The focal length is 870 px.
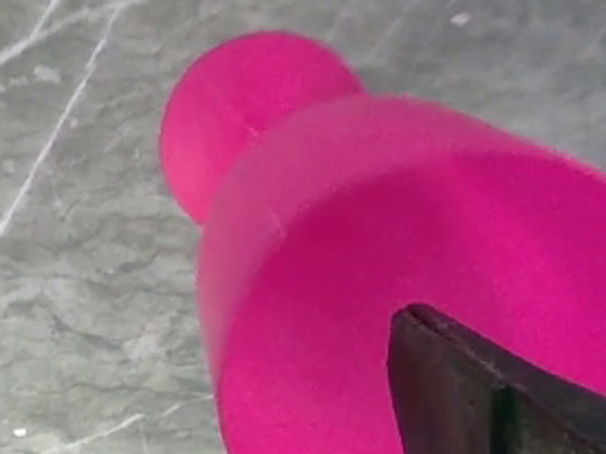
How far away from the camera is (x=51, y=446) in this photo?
323 millimetres

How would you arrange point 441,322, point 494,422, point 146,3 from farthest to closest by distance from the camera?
point 146,3, point 441,322, point 494,422

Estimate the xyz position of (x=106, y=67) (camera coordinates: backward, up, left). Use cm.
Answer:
(-28.2, 5.3, 6.5)

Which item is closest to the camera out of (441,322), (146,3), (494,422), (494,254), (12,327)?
(494,422)

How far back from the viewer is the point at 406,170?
0.140 meters

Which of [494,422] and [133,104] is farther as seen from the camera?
[133,104]

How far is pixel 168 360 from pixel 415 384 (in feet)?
0.641

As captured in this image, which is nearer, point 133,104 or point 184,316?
point 133,104

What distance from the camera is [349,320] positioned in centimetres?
15.3

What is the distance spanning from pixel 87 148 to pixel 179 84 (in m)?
0.038

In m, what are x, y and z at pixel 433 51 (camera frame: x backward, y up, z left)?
(-0.307, 0.060, -0.044)

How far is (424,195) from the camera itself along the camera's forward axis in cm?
14.4

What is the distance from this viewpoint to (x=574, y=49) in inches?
12.56

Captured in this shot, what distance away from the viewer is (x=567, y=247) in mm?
158

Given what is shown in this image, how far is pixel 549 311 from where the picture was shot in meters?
0.164

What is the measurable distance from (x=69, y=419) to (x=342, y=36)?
0.566 ft

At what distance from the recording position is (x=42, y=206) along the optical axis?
29.2 cm

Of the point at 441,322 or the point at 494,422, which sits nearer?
the point at 494,422

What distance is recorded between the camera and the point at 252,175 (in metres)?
0.163

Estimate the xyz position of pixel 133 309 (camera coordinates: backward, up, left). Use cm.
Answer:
(-31.2, -3.0, 6.2)

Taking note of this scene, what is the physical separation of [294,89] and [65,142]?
0.079m

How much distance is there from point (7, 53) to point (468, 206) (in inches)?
7.20
